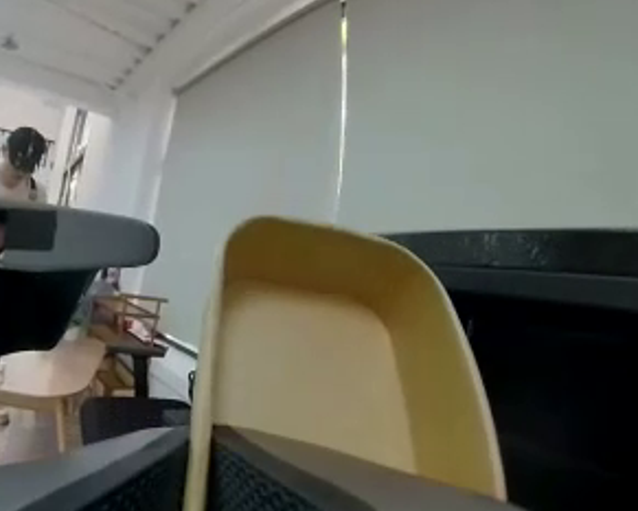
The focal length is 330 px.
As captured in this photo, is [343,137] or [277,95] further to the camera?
[277,95]

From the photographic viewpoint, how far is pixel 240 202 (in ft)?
6.055

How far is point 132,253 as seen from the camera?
0.444ft

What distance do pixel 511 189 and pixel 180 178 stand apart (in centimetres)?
203.6

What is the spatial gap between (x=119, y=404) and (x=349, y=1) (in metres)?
2.132

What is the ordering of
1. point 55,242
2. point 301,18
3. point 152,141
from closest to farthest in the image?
point 55,242 → point 301,18 → point 152,141

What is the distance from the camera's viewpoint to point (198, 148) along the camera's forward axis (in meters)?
2.195

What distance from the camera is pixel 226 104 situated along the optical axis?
2.072 metres

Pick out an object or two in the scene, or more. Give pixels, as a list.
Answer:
- container (334, 365)

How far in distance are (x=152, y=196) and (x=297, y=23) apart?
1.680 metres

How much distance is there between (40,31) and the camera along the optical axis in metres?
1.829

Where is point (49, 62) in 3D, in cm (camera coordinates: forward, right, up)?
(224.7, -243.5, 196.7)

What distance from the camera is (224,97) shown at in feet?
6.868

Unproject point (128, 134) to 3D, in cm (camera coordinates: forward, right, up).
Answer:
(266.4, -171.6, 117.6)

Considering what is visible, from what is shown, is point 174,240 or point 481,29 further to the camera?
point 174,240

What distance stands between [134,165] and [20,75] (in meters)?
1.621

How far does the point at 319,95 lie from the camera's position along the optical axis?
5.284ft

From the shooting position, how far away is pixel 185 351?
1.905 meters
